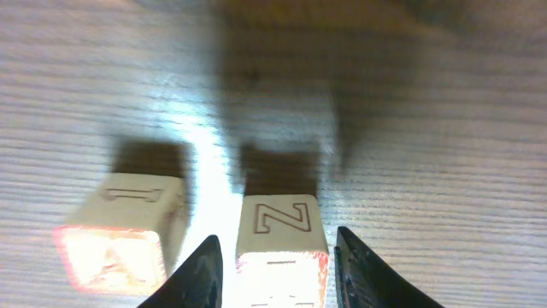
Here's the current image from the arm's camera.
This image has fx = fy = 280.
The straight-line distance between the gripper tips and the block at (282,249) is 0.011 metres.
